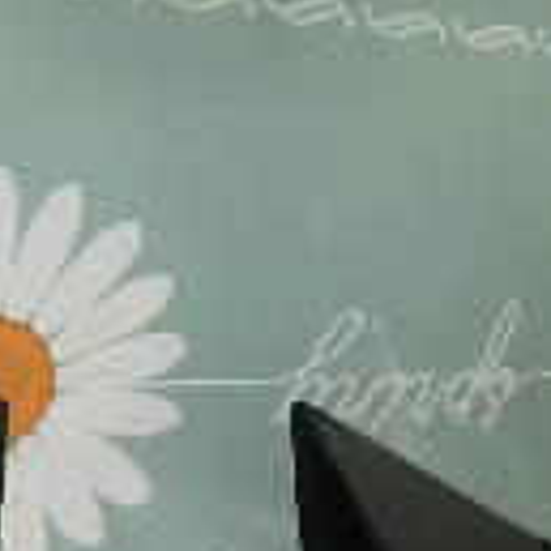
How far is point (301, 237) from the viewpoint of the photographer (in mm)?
322

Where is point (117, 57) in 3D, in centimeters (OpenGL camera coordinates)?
(-4.4, 6.1, -28.4)

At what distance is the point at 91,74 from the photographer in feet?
0.923

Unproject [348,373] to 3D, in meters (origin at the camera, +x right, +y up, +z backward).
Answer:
(0.023, -0.032, -0.339)

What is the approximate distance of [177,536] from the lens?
12.51 inches

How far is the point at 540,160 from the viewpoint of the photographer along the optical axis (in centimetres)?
36.4

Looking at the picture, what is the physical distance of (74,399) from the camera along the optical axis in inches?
11.55

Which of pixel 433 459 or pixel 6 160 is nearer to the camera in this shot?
pixel 6 160

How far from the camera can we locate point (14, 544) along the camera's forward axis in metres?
0.291

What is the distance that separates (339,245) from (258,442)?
0.221 ft

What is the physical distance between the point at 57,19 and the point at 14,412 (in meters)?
0.110

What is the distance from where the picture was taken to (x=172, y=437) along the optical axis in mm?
311

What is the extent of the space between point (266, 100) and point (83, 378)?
99 millimetres

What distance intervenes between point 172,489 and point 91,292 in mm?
68

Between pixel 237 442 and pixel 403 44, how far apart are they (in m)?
0.136

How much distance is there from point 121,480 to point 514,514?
0.519ft

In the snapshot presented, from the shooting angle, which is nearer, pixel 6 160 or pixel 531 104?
pixel 6 160

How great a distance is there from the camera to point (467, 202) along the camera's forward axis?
35.1 cm

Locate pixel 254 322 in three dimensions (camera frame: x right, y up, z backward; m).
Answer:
(-0.007, -0.015, -0.319)

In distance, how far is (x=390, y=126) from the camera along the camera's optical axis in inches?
13.05
